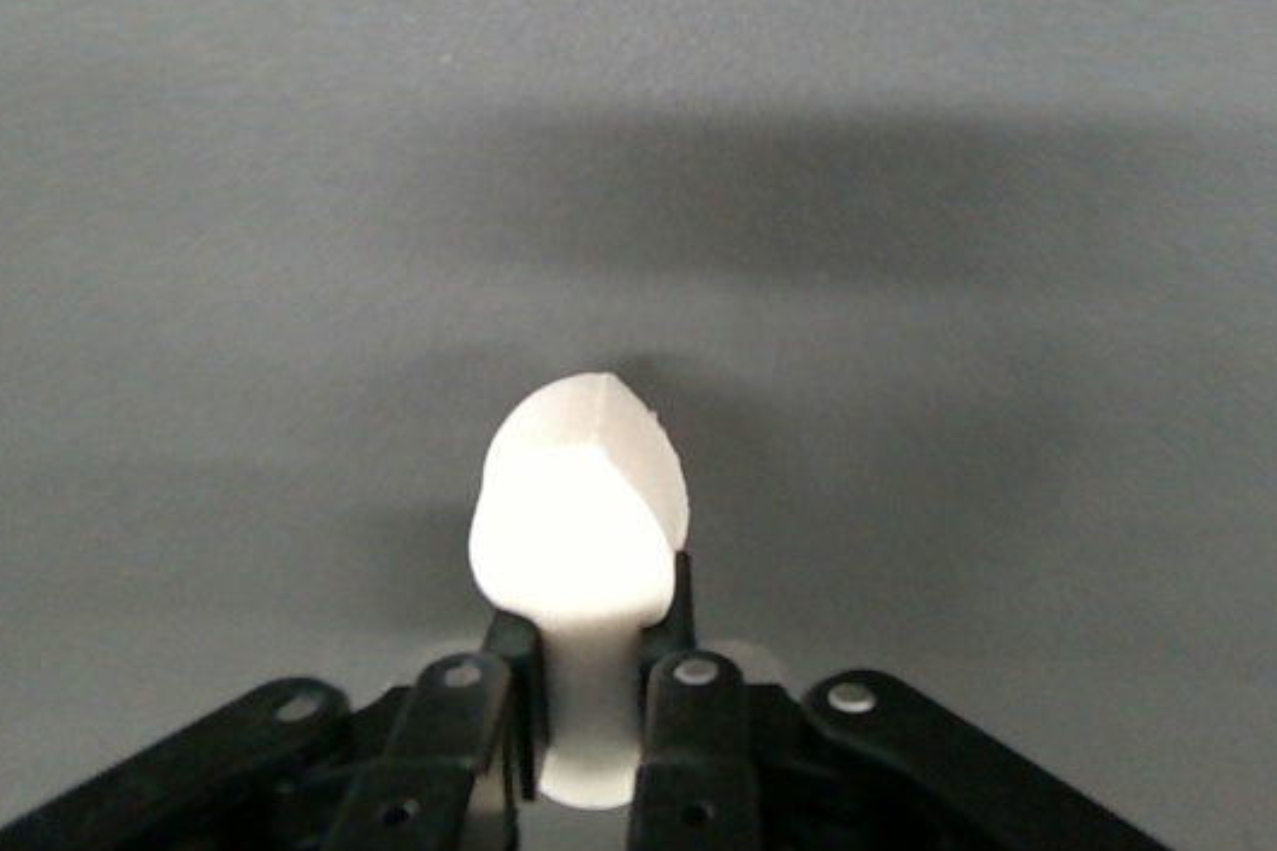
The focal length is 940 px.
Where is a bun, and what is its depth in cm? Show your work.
Pixel: (580, 537)
Edge pixels: (469, 565), (674, 607)
Size in pixels = √((674 − 469)² + (607 − 565)²) = 209 px
True size ≈ 3.1 cm
Distance = focal length × true size ÷ size in pixels = 940 × 3.1 ÷ 209 = 13.9 cm
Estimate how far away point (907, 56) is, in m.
0.160
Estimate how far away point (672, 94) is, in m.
0.162
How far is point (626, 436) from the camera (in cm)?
14.6
